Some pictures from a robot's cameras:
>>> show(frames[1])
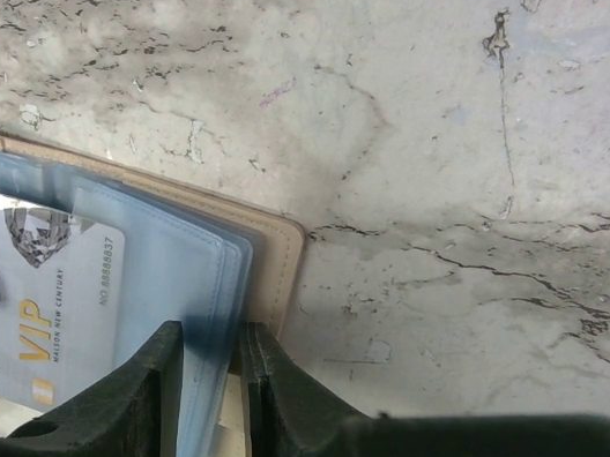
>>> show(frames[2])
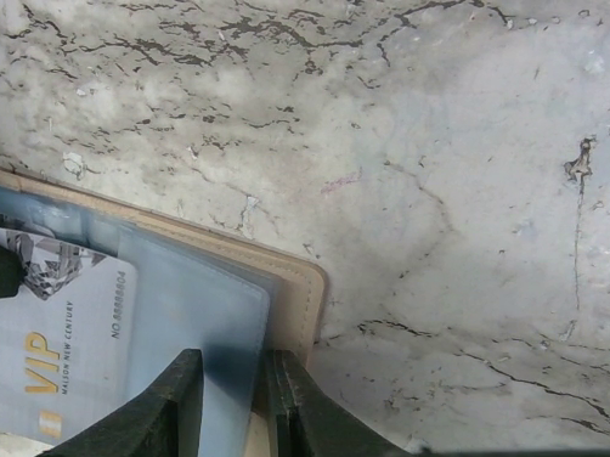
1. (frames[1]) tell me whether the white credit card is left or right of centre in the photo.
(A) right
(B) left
B
